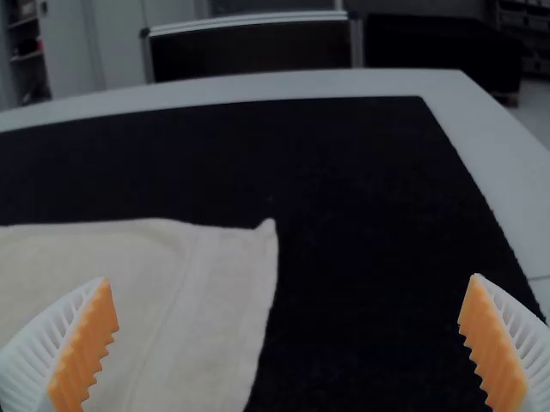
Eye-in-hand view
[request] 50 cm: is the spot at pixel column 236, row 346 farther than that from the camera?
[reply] no
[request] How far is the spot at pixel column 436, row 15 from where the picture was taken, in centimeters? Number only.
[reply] 351.1
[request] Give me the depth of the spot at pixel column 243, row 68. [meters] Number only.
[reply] 1.621
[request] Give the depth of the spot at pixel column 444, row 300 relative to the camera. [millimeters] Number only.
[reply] 375
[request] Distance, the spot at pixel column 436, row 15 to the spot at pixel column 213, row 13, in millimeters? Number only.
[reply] 1867
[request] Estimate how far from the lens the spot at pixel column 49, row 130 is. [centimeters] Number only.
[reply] 85.4
